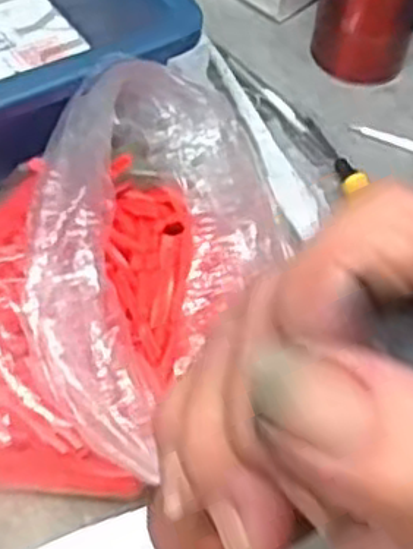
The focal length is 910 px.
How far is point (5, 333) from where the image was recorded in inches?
13.86

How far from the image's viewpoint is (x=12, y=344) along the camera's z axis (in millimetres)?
351

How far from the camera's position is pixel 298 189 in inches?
18.77

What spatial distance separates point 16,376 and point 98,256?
0.173 feet

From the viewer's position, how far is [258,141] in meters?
0.49

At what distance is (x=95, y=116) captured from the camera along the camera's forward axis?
0.38 meters

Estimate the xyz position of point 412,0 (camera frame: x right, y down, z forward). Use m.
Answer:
(0.119, -0.159, 0.504)

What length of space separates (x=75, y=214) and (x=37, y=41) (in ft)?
0.70

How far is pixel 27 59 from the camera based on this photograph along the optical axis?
50.6 cm

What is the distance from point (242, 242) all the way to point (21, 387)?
107mm

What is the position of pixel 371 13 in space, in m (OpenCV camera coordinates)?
(0.095, -0.151, 0.505)

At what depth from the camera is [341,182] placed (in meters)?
0.48

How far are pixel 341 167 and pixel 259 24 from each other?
14.0 centimetres

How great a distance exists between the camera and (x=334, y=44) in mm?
529

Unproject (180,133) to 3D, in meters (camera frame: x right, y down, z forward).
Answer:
(-0.011, -0.063, 0.406)

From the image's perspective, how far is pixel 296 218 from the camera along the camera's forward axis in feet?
1.53
